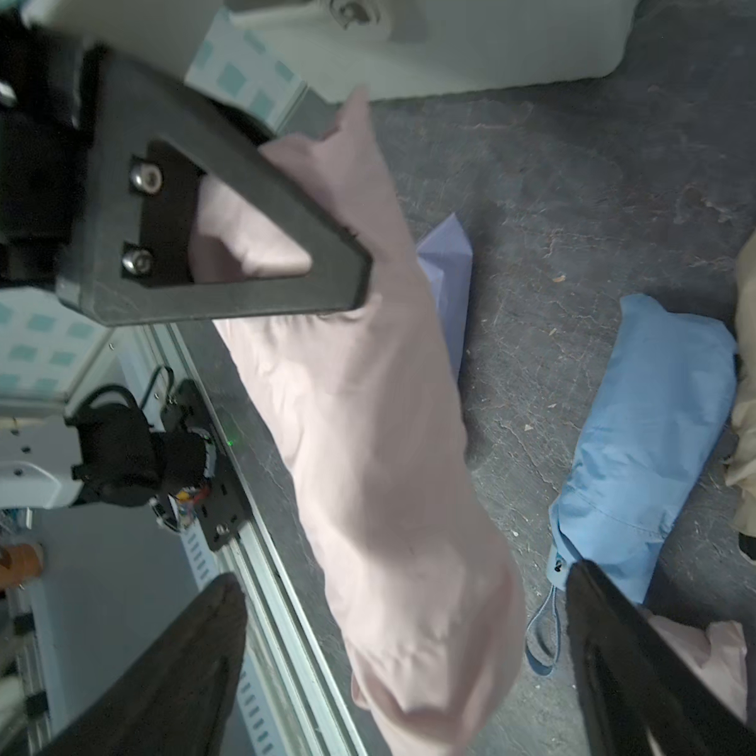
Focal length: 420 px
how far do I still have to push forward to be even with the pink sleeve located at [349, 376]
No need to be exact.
4 centimetres
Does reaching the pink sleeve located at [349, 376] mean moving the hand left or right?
left
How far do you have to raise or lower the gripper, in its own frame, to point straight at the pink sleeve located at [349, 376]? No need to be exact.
3 centimetres up
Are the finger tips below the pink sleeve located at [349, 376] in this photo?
yes
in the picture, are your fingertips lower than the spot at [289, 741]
no
